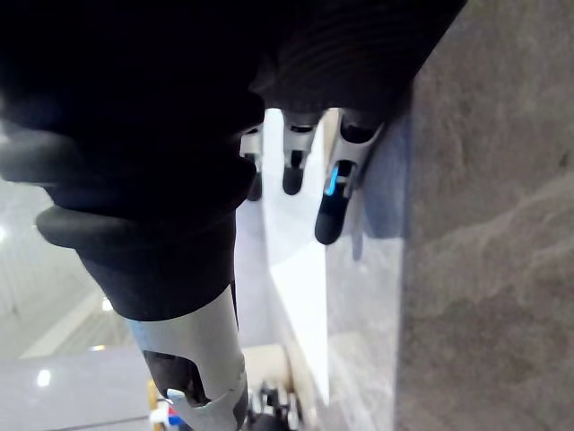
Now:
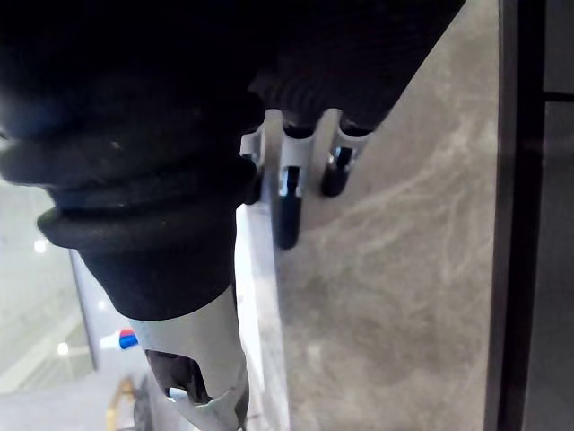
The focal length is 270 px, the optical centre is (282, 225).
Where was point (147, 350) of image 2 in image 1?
on the gripper
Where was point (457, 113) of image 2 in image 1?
out of view
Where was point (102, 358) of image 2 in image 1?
hidden
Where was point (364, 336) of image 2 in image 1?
[510, 382]
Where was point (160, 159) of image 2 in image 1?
on the gripper
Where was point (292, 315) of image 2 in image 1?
[415, 354]
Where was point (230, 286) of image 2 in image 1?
on the gripper
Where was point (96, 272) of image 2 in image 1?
on the gripper
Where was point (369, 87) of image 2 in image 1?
on the gripper
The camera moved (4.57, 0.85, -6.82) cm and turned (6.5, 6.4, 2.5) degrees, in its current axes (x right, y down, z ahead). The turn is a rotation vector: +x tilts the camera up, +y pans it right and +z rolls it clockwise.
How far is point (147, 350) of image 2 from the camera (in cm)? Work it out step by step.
Match in image 1: it moves with the camera, so can't triangulate
Depth ≈ 7.6 cm
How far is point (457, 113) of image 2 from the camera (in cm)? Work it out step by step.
Match in image 1: out of view, so can't triangulate
Depth ≈ 22.8 cm
